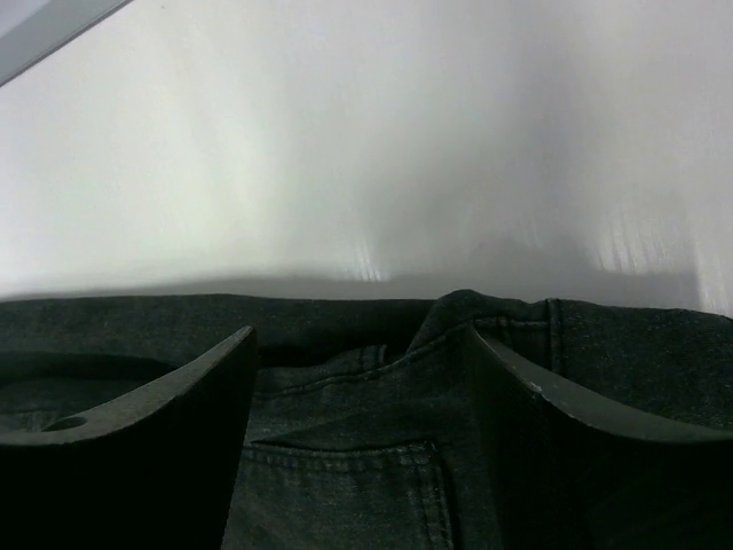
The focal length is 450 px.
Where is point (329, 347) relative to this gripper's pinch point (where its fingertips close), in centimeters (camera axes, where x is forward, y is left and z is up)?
(2.3, 1.1, -0.7)

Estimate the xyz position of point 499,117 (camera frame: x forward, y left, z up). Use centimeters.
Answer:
(16.3, -5.0, 5.8)

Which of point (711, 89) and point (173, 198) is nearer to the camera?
point (711, 89)

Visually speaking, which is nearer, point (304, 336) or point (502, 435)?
point (502, 435)

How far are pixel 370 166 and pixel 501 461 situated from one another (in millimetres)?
121

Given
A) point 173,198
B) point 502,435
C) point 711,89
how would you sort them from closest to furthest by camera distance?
point 502,435, point 711,89, point 173,198

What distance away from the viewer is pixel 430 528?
158mm

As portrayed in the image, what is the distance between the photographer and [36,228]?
0.27 m

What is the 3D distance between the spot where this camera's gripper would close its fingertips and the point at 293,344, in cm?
3.7

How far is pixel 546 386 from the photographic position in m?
0.09

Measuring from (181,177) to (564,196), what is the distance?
17.7 centimetres

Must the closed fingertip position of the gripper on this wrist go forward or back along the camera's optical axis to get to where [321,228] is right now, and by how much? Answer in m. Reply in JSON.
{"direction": "forward", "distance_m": 0.049}

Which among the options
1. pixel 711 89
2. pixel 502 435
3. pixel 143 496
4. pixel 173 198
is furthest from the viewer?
pixel 173 198

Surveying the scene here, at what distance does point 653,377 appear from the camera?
5.14 inches

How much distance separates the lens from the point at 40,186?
0.26 m

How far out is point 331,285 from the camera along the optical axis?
0.656 feet

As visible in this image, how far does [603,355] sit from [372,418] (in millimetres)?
78

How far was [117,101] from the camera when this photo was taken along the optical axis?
22.9 cm

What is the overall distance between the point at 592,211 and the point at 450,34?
3.24 inches

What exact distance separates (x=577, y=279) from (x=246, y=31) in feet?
0.56

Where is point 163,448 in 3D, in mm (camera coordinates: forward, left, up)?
(81, 37, -31)

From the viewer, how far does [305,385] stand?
0.538 ft

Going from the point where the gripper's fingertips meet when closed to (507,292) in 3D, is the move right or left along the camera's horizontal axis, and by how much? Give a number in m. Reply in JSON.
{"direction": "right", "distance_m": 0.057}

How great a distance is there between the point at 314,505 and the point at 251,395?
5.6cm

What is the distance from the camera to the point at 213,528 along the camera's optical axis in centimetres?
10.7

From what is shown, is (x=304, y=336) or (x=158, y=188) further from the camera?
(x=158, y=188)

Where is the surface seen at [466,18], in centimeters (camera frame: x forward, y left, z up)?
(16.1, -3.7, 9.3)
